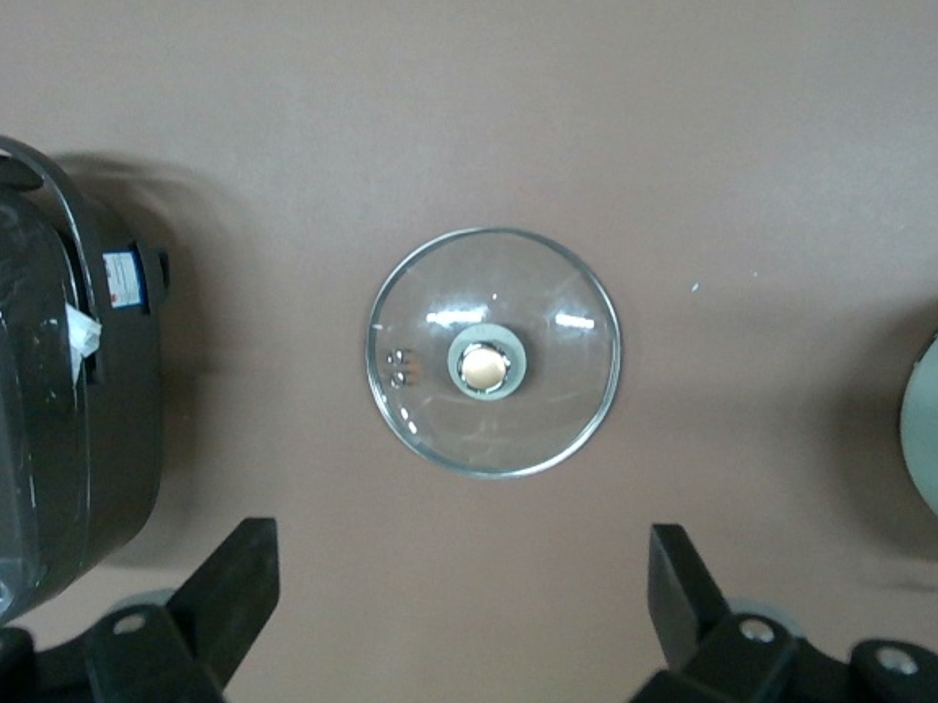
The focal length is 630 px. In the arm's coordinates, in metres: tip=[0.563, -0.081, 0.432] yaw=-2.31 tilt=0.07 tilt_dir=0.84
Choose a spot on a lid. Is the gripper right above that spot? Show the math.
Lid: pixel (493, 344)
Where the gripper would land: (525, 343)
Gap right in the picture ≈ -0.025 m
Gap up in the picture ≈ 0.004 m
Picture right, in the arm's axes = (cos(yaw), sin(yaw)) = (cos(-2.31), sin(-2.31)) = (-0.674, -0.739)
Picture up, in the arm's axes = (-sin(yaw), cos(yaw)) = (0.739, -0.674)
Move = gap right × picture right + gap up × picture up = -0.025 × (-0.674, -0.739) + 0.004 × (0.739, -0.674) = (0.020, 0.016) m
New position = tip + move = (0.563, -0.081) + (0.020, 0.016) = (0.583, -0.065) m
Distance to move = √(0.020² + 0.016²) = 0.026 m
Lined up (within 0.02 m)? 0.026 ≥ 0.02, so no
